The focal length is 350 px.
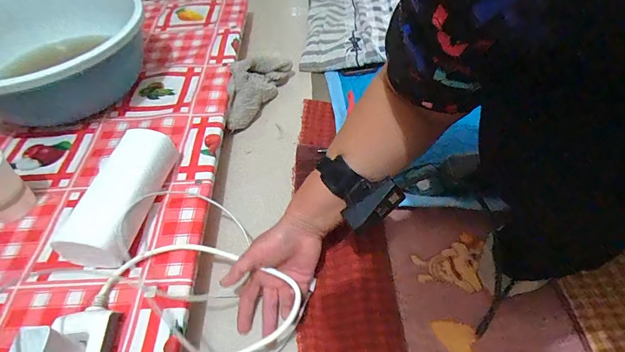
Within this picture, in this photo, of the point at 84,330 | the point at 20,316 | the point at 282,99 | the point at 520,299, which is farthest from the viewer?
the point at 282,99

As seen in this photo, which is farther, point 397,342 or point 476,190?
point 476,190

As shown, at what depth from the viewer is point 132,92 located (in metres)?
0.645

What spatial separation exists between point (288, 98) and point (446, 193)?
38.0cm

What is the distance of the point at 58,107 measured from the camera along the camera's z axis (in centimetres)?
54.5

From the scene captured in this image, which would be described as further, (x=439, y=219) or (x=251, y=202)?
(x=251, y=202)

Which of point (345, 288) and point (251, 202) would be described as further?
point (251, 202)

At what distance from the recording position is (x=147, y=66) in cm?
69.3

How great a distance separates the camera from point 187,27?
0.819 m

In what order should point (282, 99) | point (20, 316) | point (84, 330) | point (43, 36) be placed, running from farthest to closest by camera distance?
point (43, 36) > point (282, 99) > point (20, 316) > point (84, 330)

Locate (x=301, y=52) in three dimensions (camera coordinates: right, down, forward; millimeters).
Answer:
(-24, -275, 788)

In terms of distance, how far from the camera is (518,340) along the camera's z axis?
423 millimetres

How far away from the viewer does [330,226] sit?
431 mm

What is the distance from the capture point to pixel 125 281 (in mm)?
412

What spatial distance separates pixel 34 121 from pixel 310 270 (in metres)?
0.493

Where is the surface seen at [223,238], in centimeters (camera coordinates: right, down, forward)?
(-14.1, 9.9, 55.3)

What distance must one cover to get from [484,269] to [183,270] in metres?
0.390

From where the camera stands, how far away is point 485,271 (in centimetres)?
47.4

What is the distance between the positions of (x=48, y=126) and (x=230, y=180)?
30.8 cm

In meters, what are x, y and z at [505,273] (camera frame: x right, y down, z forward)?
(0.257, 0.130, 0.469)

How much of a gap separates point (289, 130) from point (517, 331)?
478 mm

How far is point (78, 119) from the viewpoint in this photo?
585 millimetres

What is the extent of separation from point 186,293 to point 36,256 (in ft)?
0.655
